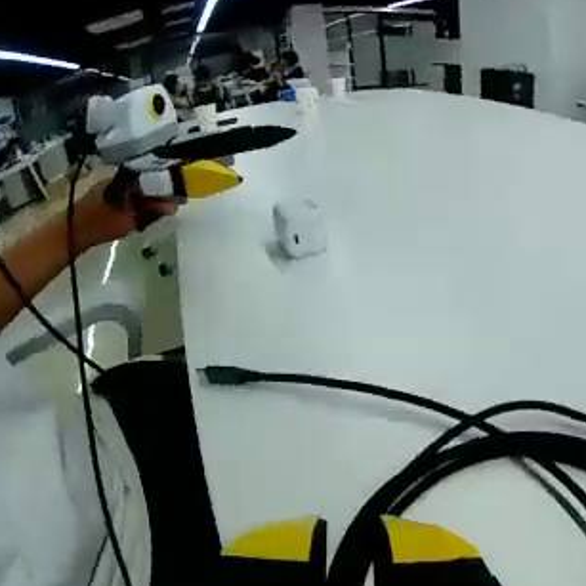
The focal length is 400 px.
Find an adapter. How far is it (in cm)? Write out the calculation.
Position in the image: (298, 226)
Edge pixels: (276, 232), (323, 224)
Span in pixels = √((323 - 276)² + (232 - 224)²) = 48 px
Actual span ≈ 3.9 cm
Depth = focal length × actual span / span in pixels = 400 × 3.9 / 48 = 32.5 cm
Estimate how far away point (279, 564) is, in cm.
8.5
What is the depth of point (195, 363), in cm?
23.3
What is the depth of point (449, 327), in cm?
24.5
